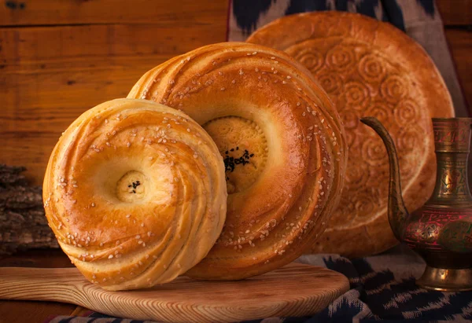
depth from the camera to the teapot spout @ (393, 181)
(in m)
about 0.861 meters
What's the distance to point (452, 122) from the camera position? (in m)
about 0.816 meters
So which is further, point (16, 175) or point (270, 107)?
point (16, 175)
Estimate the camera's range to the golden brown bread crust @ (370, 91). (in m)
about 1.012 meters
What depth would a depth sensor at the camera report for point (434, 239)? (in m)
about 0.801 meters
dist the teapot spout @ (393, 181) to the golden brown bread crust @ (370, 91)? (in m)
about 0.186 meters
